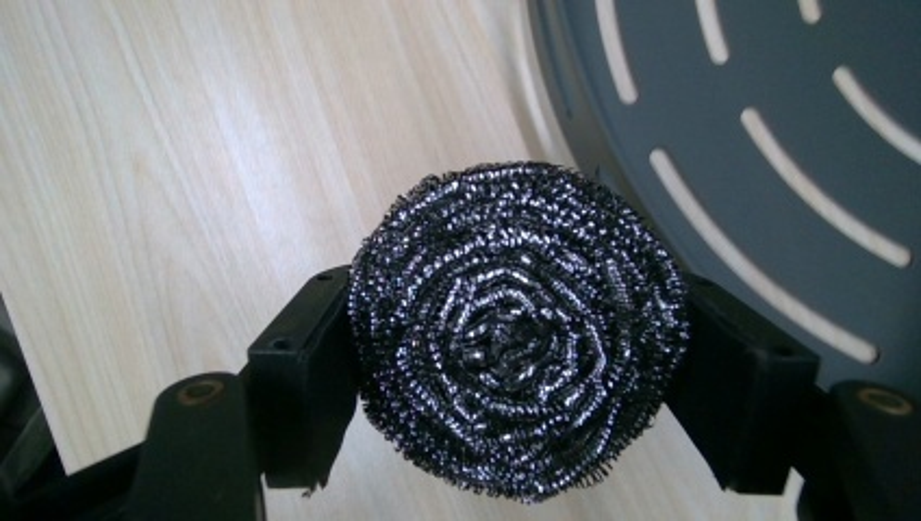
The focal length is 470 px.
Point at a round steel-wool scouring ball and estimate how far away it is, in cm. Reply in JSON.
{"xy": [515, 287], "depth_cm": 7.5}
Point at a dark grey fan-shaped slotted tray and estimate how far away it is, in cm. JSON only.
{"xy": [737, 105], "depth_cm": 18.7}
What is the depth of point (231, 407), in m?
0.06
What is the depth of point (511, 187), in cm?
7.6
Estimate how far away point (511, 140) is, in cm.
18.9
